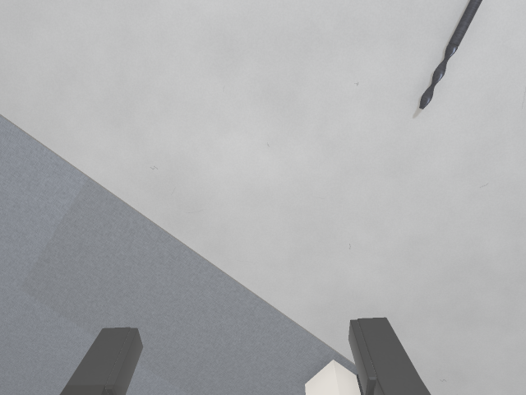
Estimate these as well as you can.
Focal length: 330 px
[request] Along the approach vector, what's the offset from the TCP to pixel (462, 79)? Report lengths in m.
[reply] Pixel (462, 79) is 0.087 metres ahead.
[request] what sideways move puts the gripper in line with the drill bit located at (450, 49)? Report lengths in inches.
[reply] Something like 3.7 inches to the right.
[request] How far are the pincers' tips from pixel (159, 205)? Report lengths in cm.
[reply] 10.3 centimetres away.
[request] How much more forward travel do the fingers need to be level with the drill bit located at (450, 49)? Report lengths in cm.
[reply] Looks like 8.6 centimetres.
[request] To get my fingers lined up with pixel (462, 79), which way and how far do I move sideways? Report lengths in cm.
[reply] 10.3 centimetres to the right or so.
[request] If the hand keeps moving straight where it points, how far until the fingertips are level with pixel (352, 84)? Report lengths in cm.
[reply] Around 9.1 centimetres forward.
